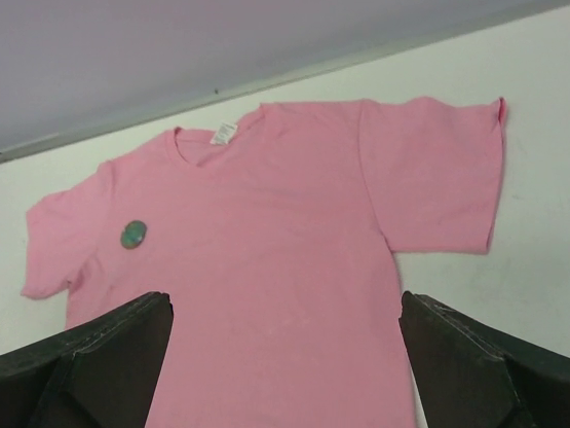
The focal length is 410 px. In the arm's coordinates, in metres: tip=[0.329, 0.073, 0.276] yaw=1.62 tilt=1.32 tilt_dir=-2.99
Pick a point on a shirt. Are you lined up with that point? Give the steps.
Shirt: pixel (275, 225)
Where the gripper would land, going straight down: (388, 367)
Offset right in the image ≈ -0.120 m
Offset up in the image ≈ 0.171 m
Image right, in the arm's axes = (cos(yaw), sin(yaw)) = (cos(1.62), sin(1.62)) = (-0.049, 0.999)
Image up, in the arm's axes = (-sin(yaw), cos(yaw)) = (-0.999, -0.049)
Move = offset right × image right + offset up × image up = -0.120 × (-0.049, 0.999) + 0.171 × (-0.999, -0.049) = (-0.165, -0.128) m
New position = tip + move = (0.329, 0.073) + (-0.165, -0.128) = (0.164, -0.055) m
Distance to move = √((-0.165)² + (-0.128)²) = 0.209 m
Lined up (within 0.02 m)? 0.209 ≥ 0.02, so no
